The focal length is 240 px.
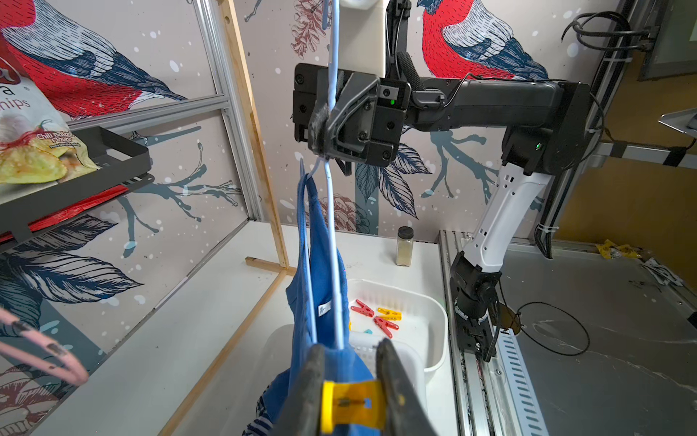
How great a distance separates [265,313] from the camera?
0.602 m

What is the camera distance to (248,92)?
0.467m

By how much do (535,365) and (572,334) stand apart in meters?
0.129

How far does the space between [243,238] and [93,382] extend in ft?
1.520

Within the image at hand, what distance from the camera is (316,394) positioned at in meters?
0.069

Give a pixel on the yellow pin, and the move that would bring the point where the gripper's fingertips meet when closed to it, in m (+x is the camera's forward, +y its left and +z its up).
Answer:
[352, 403], offset (-0.029, -0.001, 0.002)

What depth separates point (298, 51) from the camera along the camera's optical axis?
0.698m

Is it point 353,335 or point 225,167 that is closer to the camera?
point 353,335

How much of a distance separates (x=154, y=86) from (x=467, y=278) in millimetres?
849

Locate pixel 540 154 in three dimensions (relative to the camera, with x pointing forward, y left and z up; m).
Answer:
(0.371, -0.293, 0.084)

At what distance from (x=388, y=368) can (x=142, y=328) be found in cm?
74.4

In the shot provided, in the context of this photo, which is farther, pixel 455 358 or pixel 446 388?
pixel 455 358

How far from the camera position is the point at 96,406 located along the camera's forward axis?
0.447 metres

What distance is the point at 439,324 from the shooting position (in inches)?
20.41

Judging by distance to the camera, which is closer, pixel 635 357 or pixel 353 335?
pixel 353 335

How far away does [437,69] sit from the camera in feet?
2.098

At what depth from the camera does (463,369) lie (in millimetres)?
477

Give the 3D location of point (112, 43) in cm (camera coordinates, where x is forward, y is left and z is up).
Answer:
(52.1, 50.1, 34.0)
